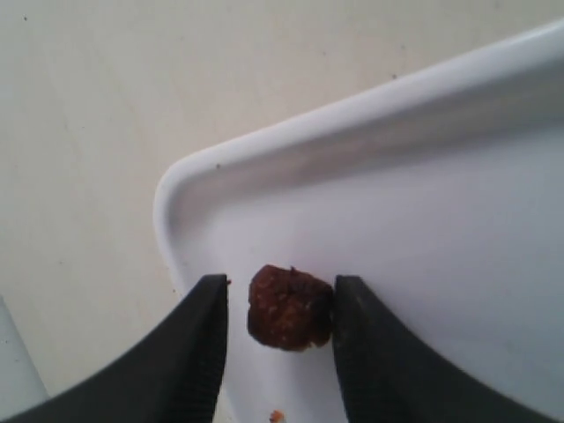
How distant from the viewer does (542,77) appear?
0.265ft

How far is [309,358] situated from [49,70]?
151 mm

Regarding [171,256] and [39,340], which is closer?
[171,256]

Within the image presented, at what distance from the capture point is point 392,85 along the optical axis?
96 millimetres

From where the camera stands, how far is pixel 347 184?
0.372ft

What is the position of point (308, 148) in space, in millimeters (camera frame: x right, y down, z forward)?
(8, -12, 116)

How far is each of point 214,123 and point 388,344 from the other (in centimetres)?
8.3

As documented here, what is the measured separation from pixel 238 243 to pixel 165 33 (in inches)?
2.78

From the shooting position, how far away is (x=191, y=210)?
5.84 inches

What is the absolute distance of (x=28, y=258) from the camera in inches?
9.67

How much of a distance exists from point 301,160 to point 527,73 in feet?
0.185

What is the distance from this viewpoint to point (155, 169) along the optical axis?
0.159 meters

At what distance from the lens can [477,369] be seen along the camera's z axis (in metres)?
0.109

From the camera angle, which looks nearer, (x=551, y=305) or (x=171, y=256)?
(x=551, y=305)

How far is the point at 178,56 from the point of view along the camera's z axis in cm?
13.6

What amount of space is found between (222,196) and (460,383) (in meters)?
0.090

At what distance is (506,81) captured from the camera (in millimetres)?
84

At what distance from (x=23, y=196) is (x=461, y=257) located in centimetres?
21.5

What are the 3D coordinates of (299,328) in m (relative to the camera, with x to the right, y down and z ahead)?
(0.005, 0.035, 0.112)

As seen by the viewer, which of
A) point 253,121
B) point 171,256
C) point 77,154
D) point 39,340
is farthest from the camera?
point 39,340

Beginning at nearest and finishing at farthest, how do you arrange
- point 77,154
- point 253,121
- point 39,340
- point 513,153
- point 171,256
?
point 513,153 → point 253,121 → point 171,256 → point 77,154 → point 39,340

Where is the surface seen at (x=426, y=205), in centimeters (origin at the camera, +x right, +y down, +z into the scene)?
(3.5, 0.3, 10.3)

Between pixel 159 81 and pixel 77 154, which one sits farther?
pixel 77 154
